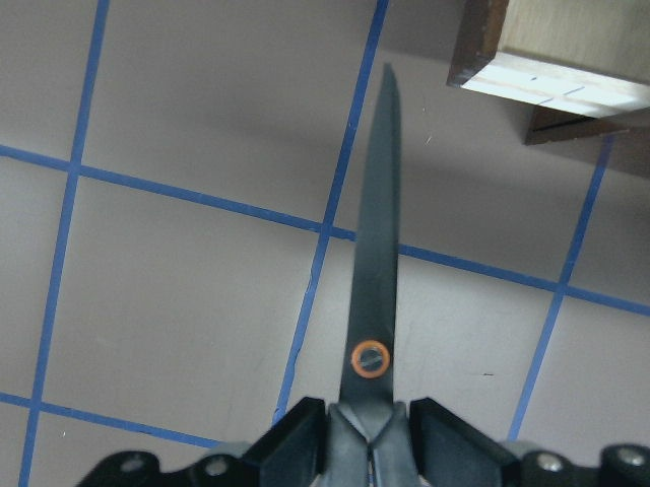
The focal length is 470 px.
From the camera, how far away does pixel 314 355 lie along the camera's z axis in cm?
46.8

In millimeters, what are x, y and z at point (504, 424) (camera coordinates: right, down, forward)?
(180, 188, 483)

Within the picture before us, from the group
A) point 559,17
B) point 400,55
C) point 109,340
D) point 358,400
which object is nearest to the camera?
point 358,400

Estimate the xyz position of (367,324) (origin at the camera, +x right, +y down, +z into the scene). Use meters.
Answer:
(0.011, 0.024, 0.139)

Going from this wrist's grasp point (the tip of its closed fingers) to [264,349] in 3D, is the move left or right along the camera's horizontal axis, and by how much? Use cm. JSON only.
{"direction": "left", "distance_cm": 7.6}

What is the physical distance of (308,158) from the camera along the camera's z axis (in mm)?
438

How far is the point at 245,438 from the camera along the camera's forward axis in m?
0.48

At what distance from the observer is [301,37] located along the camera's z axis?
0.42 m

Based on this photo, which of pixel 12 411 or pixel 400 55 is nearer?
pixel 400 55

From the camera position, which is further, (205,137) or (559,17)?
(205,137)

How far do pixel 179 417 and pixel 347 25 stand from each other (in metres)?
0.41

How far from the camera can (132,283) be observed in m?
0.45

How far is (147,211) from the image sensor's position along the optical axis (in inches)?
17.43

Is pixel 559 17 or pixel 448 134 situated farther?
pixel 448 134

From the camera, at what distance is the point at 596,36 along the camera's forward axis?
30.2cm

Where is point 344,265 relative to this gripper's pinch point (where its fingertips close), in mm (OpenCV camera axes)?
(3, -37, 294)

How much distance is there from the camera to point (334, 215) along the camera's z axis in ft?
1.47

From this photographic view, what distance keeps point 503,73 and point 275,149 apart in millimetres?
212

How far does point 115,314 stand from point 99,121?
18.3 centimetres

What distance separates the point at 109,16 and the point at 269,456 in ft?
1.43

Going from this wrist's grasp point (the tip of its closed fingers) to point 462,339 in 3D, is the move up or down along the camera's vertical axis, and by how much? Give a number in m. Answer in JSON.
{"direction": "down", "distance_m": 0.038}

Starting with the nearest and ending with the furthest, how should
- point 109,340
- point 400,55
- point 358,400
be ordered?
point 358,400 < point 400,55 < point 109,340

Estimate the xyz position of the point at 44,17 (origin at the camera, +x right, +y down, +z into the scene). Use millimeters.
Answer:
(-253, -200, 415)

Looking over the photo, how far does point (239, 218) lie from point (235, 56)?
5.78 inches

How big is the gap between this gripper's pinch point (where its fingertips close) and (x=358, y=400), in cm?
2.6

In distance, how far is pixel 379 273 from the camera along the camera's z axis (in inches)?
5.41

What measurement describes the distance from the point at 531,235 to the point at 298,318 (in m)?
0.24
